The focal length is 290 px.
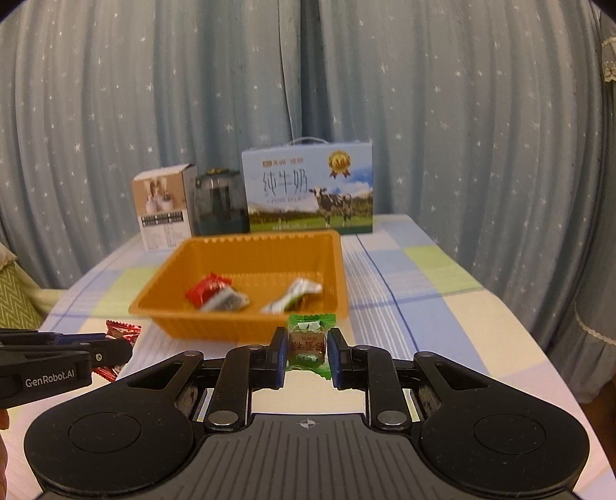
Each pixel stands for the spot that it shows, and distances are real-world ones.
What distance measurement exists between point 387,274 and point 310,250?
13.6cm

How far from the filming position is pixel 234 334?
0.336m

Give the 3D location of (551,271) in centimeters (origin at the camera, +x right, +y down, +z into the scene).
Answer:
(95.9, 2.0, 83.3)

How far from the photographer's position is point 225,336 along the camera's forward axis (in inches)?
13.54

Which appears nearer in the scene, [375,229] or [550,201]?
[375,229]

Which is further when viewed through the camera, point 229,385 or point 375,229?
point 375,229

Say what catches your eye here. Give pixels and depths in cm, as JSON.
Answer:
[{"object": "green candy", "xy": [307, 342], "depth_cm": 12.9}, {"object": "small box", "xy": [164, 205], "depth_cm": 58.8}, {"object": "jar", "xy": [220, 203], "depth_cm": 60.4}, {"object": "milk box", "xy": [308, 189], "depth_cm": 59.5}]

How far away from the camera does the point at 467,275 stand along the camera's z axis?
0.447 metres

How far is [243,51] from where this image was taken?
57.8cm

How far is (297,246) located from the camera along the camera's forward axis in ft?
1.549

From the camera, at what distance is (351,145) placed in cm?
55.9

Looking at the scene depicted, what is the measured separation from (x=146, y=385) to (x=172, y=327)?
0.983ft

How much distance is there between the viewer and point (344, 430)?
0.175 ft

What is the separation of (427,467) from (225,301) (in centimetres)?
38.1

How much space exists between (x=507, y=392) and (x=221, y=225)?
0.619m

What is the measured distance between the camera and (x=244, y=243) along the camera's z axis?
0.475 metres

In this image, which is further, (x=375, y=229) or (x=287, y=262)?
(x=375, y=229)

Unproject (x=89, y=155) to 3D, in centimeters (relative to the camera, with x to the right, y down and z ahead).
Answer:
(-73.8, -37.3, 70.9)
